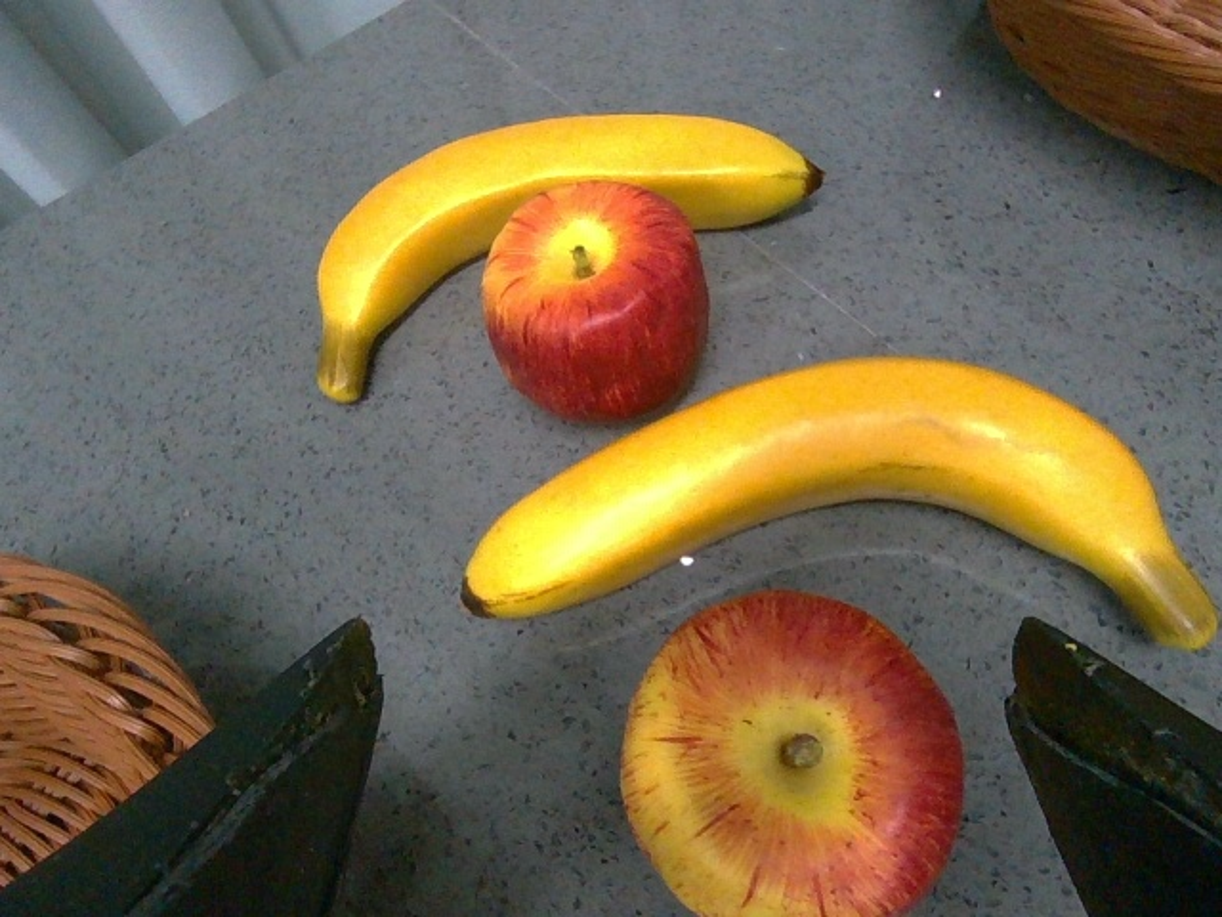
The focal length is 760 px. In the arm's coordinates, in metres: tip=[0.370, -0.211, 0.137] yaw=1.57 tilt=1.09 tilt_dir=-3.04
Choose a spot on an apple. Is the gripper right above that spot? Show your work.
Apple: pixel (791, 774)
Going straight down, the gripper lands at: (699, 723)
Error right in the image ~ 0.016 m
Error up in the image ~ -0.009 m
Image right, in the arm's axes = (cos(yaw), sin(yaw)) = (cos(1.57), sin(1.57)) = (0.001, 1.000)
Image up, in the arm's axes = (-sin(yaw), cos(yaw)) = (-1.000, 0.001)
Move = error right * image right + error up * image up = 0.016 * (0.001, 1.000) + (-0.009) * (-1.000, 0.001) = (0.009, 0.016) m
New position = tip + move = (0.370, -0.211) + (0.009, 0.016) = (0.379, -0.195) m
Distance to move = sqrt(0.009**2 + 0.016**2) = 0.018 m
Lined up (within 0.02 m)? 0.018 < 0.02, so yes
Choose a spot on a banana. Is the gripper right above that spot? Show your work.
Banana: pixel (965, 438)
Going straight down, the gripper lands at: (699, 723)
Error right in the image ~ 0.071 m
Error up in the image ~ 0.078 m
Image right, in the arm's axes = (cos(yaw), sin(yaw)) = (cos(1.57), sin(1.57)) = (0.001, 1.000)
Image up, in the arm's axes = (-sin(yaw), cos(yaw)) = (-1.000, 0.001)
Move = error right * image right + error up * image up = 0.071 * (0.001, 1.000) + 0.078 * (-1.000, 0.001) = (-0.078, 0.071) m
New position = tip + move = (0.370, -0.211) + (-0.078, 0.071) = (0.292, -0.140) m
Distance to move = sqrt((-0.078)**2 + 0.071**2) = 0.105 m
Lined up (within 0.02 m)? 0.105 >= 0.02, so no
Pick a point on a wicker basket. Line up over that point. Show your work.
Wicker basket: pixel (100, 707)
Going straight down, the gripper lands at: (699, 723)
Error right in the image ~ -0.128 m
Error up in the image ~ 0.006 m
Image right, in the arm's axes = (cos(yaw), sin(yaw)) = (cos(1.57), sin(1.57)) = (0.001, 1.000)
Image up, in the arm's axes = (-sin(yaw), cos(yaw)) = (-1.000, 0.001)
Move = error right * image right + error up * image up = -0.128 * (0.001, 1.000) + 0.006 * (-1.000, 0.001) = (-0.006, -0.128) m
New position = tip + move = (0.370, -0.211) + (-0.006, -0.128) = (0.364, -0.339) m
Distance to move = sqrt((-0.006)**2 + (-0.128)**2) = 0.128 m
Lined up before moving (within 0.02 m)? 0.128 >= 0.02, so no
